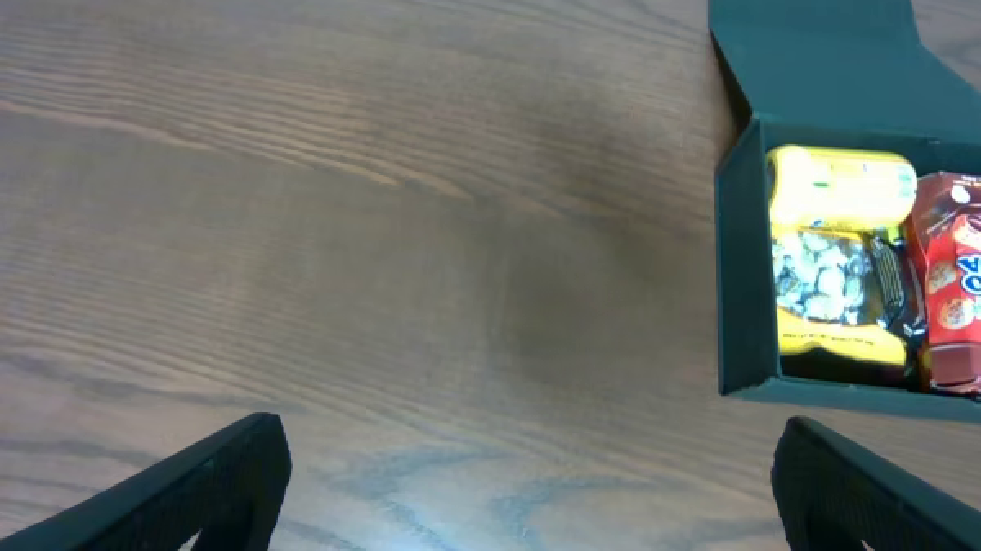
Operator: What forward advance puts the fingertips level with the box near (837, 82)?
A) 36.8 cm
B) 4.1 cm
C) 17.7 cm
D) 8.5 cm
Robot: A
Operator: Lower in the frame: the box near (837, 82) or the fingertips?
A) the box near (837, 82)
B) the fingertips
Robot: B
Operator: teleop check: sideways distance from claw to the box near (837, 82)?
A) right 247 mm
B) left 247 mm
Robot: A
